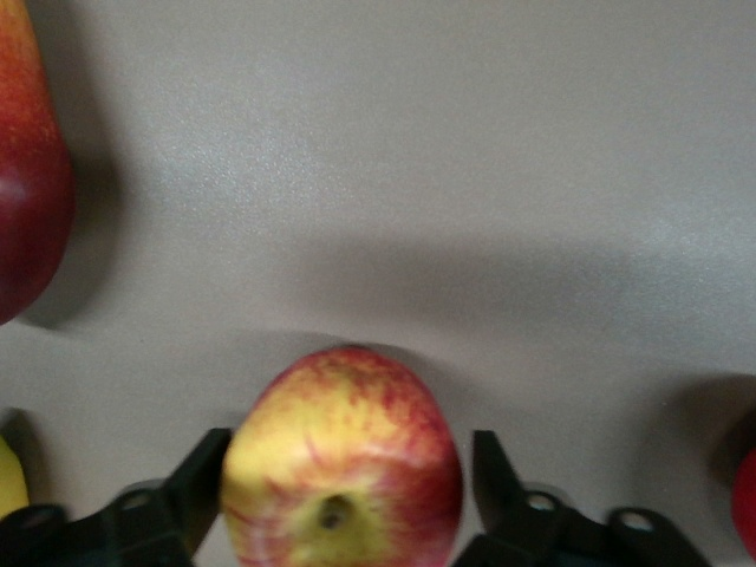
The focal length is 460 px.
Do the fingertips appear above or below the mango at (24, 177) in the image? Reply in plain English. The fingertips appear below the mango at (24, 177) in the image.
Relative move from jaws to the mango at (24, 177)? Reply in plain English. Getting the fingertips onto the mango at (24, 177) requires moving 9.3 cm to the left, 9.7 cm up and 2.5 cm back.
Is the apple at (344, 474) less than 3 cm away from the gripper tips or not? No.
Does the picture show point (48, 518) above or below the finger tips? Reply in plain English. In the picture, point (48, 518) is below the finger tips.
